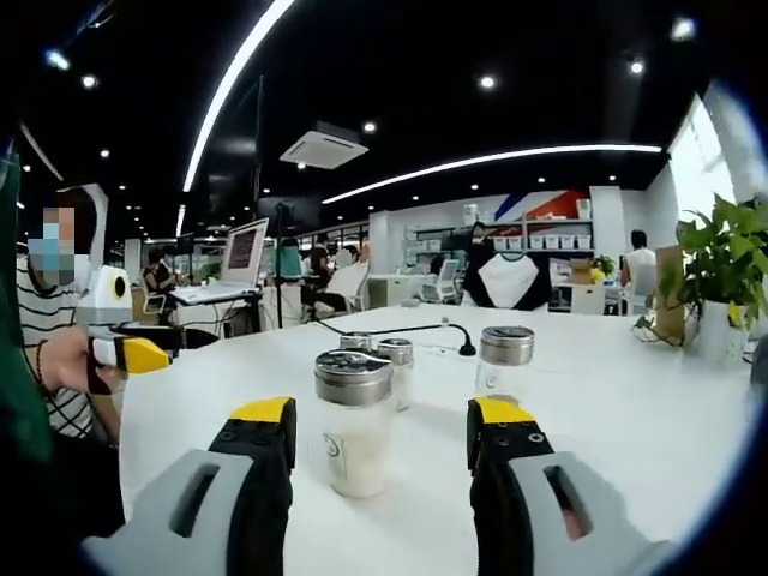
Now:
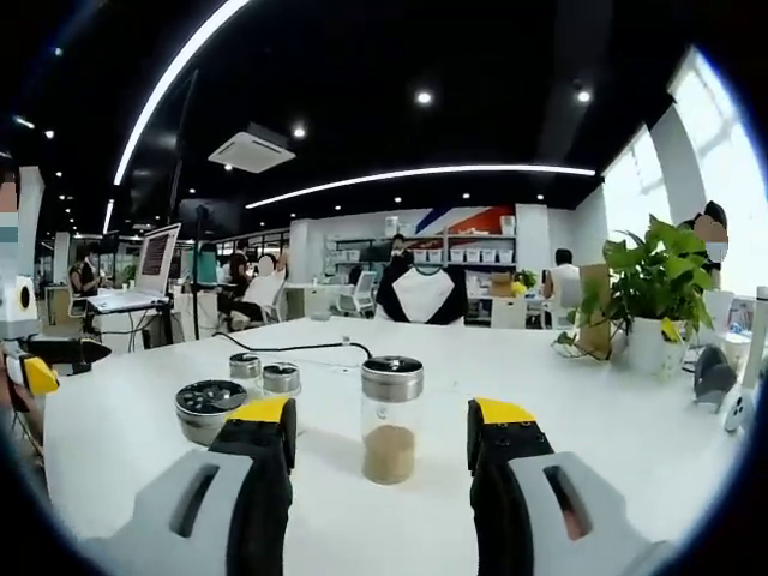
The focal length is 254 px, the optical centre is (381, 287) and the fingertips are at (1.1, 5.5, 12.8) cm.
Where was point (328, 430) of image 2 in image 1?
[432, 404]
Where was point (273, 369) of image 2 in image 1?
[387, 342]
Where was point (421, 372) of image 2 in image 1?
[532, 339]
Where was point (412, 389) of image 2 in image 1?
[524, 353]
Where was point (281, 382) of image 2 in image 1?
[395, 355]
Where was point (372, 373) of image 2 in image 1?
[491, 338]
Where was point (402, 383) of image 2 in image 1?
[517, 346]
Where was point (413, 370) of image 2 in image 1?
[524, 337]
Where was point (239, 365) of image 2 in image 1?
[351, 340]
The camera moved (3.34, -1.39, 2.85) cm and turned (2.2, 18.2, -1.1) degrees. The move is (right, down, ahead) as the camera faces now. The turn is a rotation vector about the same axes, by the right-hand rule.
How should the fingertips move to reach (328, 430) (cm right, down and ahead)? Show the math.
Same point in image 1: (432, 404)
Lens distortion: too large to triangulate
Estimated depth ~ 28.3 cm
Right of the camera ~ -6.9 cm
Down from the camera ~ 18.3 cm
Offset = (right, down, depth) - fingertips = (-6.9, 18.3, 28.3) - (1.1, 5.5, 12.8) = (-8.0, 12.8, 15.5) cm
Is that point where the fingertips would close? no
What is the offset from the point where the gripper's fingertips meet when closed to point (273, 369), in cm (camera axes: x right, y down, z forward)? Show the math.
Same point in image 1: (387, 342)
Lens distortion: too large to triangulate
Estimated depth ~ 26.3 cm
Right of the camera ~ -12.6 cm
Down from the camera ~ 9.4 cm
Offset = (right, down, depth) - fingertips = (-12.6, 9.4, 26.3) - (1.1, 5.5, 12.8) = (-13.7, 3.9, 13.5) cm
Is that point where the fingertips would close? no
